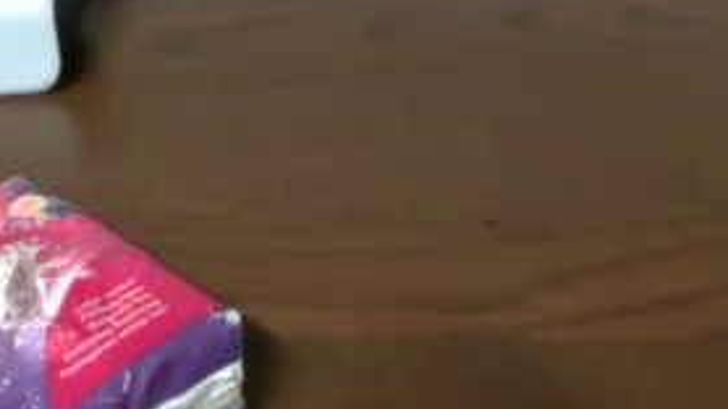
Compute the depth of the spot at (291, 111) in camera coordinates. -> Approximately 0.454 m.
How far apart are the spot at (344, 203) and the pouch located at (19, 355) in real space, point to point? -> Approximately 0.182 m.
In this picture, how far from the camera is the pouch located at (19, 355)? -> Approximately 0.238 m.
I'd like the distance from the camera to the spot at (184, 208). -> Approximately 0.390 m.
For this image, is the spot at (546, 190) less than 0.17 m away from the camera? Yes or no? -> No.
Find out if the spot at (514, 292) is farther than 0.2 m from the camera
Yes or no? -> Yes.
